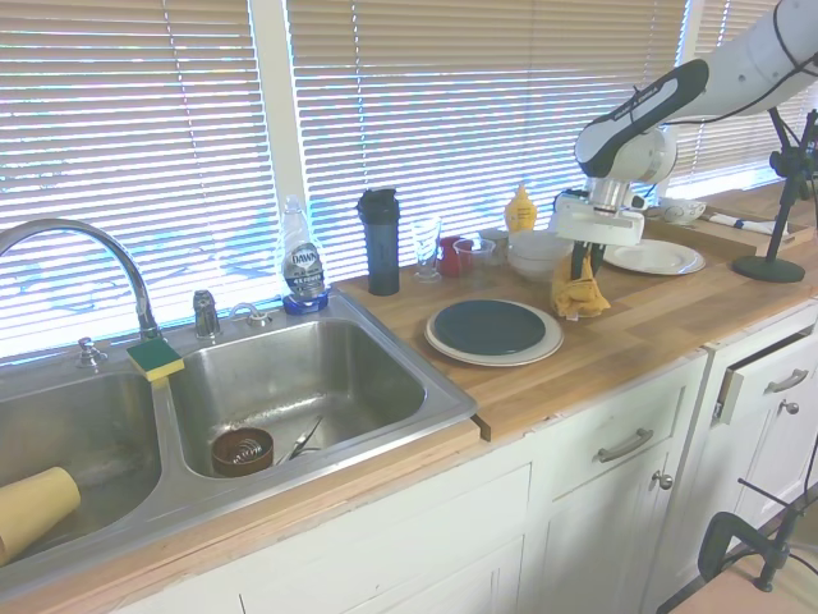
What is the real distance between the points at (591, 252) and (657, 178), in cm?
20.3
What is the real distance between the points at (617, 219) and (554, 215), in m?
0.134
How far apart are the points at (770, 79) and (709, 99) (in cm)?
6.9
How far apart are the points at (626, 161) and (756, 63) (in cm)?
22.7
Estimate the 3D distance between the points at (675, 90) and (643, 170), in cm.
16.8
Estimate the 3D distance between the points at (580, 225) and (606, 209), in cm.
5.6
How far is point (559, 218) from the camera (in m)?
0.993
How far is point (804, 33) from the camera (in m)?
0.604
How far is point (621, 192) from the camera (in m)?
0.973
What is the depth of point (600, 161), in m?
0.850
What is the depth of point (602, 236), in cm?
102.2
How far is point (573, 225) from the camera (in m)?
1.004
